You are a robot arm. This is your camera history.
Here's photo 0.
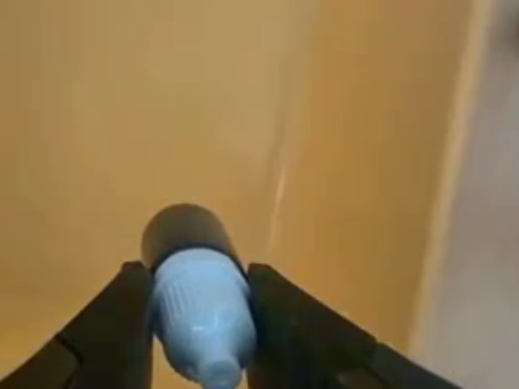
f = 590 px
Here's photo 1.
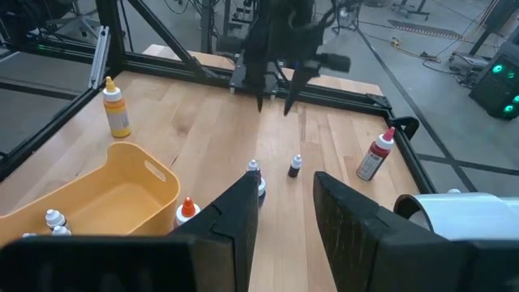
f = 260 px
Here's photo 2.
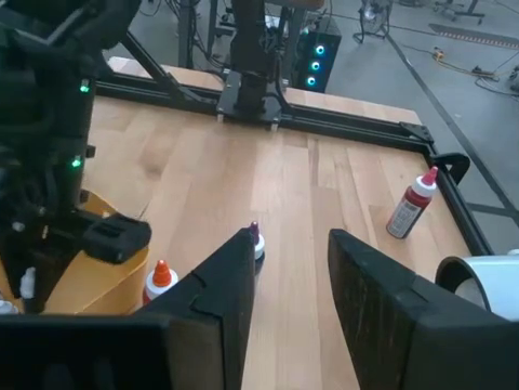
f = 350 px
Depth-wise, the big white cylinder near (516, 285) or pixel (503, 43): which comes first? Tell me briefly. Should be the big white cylinder near (516, 285).
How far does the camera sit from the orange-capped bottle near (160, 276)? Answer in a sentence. The orange-capped bottle near (160, 276) sits about 11.3 inches away.
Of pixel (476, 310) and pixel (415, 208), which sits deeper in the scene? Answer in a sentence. Pixel (415, 208) is the more distant one.
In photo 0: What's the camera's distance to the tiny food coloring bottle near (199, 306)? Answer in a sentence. I'd estimate 3.6 inches.
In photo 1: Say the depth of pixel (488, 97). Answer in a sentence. The camera is 113.3 inches from pixel (488, 97).
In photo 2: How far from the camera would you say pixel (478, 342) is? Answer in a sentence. I'd estimate 1.7 inches.
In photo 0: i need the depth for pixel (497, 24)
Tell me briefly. Approximately 7.9 inches.
